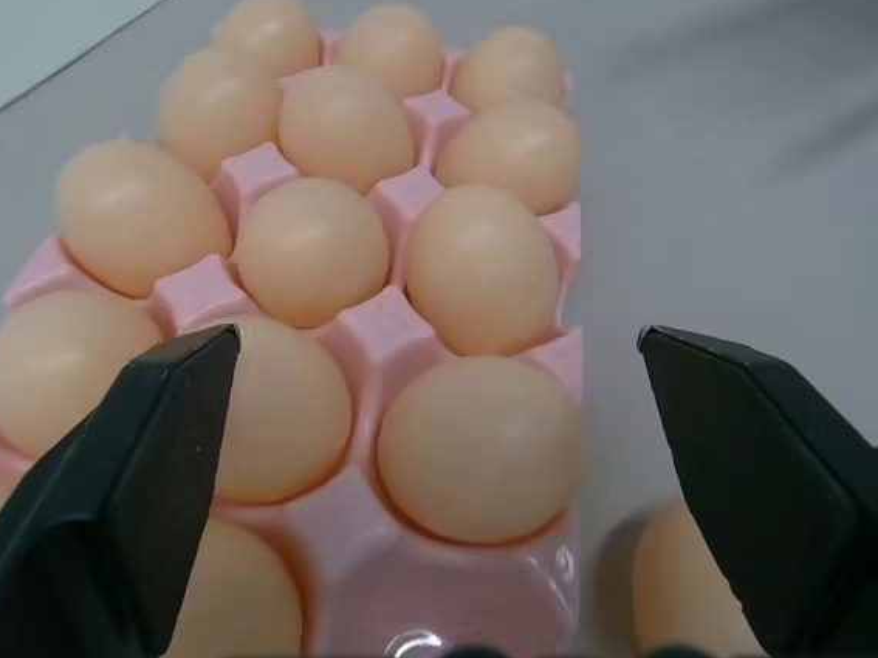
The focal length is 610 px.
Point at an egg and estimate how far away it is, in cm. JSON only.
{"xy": [342, 126], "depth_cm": 16.7}
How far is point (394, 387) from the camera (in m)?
0.136
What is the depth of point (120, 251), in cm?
14.5
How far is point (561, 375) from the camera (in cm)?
13.4
